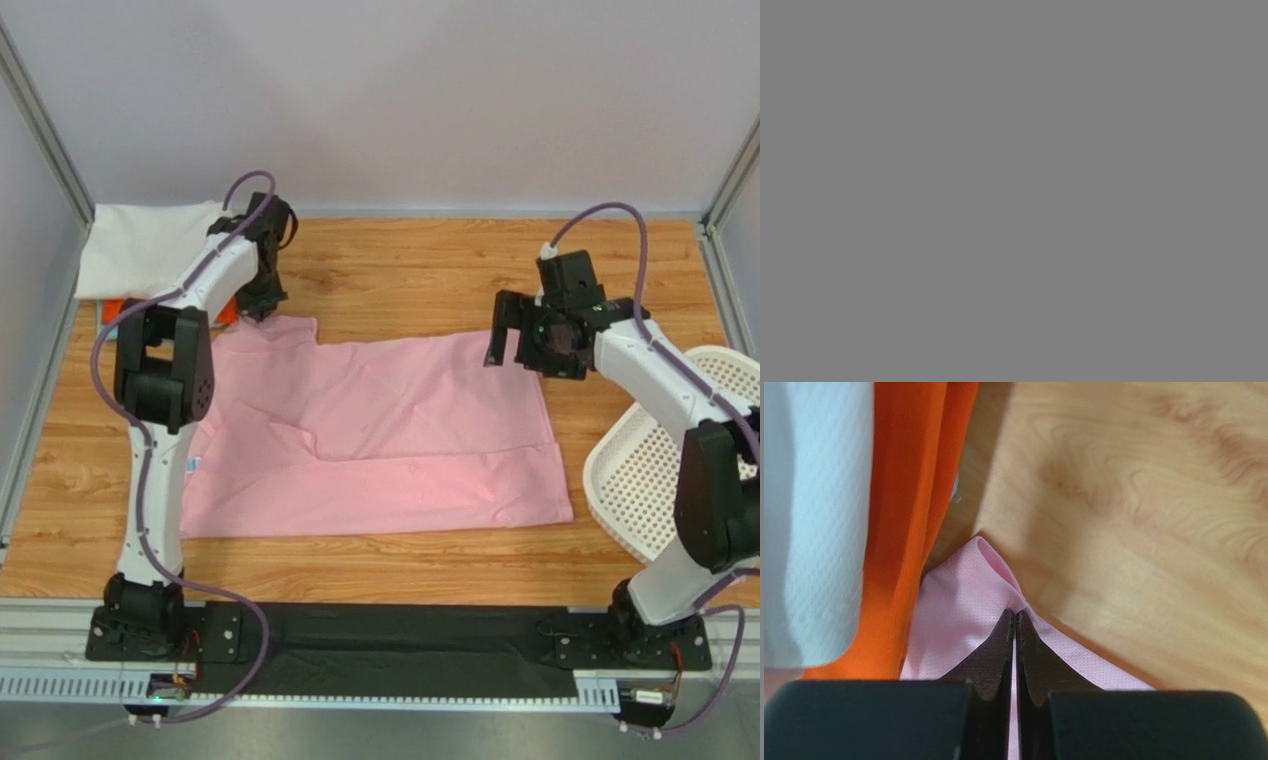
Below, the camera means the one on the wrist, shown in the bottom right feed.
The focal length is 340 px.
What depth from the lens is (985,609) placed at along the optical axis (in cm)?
15.0

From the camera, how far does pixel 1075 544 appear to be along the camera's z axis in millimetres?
136

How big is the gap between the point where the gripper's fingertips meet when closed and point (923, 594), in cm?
4.1

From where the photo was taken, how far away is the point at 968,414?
11.1cm

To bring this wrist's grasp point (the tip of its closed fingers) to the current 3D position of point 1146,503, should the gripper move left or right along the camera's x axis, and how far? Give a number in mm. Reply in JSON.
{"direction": "right", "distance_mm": 49}

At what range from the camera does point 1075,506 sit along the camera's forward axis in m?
0.130

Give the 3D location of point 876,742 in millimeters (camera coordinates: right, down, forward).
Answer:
(-12, 15, 29)

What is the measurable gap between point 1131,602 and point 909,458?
105mm

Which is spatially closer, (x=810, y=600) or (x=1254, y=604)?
(x=810, y=600)

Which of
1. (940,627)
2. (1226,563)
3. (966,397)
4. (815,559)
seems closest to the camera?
(815,559)

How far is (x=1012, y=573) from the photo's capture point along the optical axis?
0.473ft

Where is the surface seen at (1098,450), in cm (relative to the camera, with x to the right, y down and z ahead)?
(3.0, -4.3, 12.2)

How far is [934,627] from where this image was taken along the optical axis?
6.21 inches

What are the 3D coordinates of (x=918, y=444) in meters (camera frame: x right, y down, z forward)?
(-0.023, -0.030, 0.083)

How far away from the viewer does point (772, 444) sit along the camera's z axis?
5.4cm

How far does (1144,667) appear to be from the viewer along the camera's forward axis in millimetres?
156

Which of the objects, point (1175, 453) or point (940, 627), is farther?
point (940, 627)

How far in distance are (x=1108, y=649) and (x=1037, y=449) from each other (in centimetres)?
9.2

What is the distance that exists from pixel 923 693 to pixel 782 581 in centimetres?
5.1

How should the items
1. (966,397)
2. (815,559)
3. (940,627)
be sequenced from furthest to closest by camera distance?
(940,627) → (966,397) → (815,559)

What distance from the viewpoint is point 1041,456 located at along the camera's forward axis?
0.125 meters

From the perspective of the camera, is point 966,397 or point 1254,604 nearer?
point 966,397

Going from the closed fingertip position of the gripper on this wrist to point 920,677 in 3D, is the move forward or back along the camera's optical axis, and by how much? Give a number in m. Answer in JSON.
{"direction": "forward", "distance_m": 0.024}

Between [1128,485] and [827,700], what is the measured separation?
119 millimetres

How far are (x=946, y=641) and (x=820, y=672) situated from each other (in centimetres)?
5.6

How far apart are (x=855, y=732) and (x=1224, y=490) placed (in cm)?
13.6

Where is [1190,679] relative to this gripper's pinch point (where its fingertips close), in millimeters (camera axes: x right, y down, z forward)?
(81, 30, 7)
